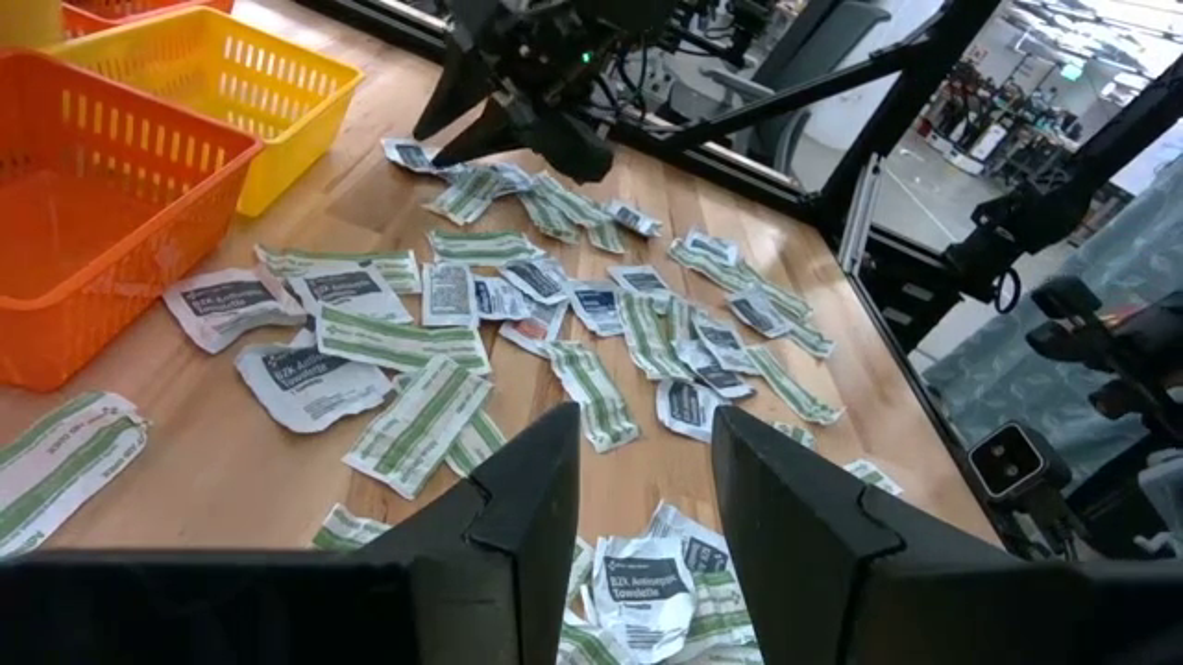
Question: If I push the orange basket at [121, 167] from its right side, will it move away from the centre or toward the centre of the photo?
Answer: away from the centre

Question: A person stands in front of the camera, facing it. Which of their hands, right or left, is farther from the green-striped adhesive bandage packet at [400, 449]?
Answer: left

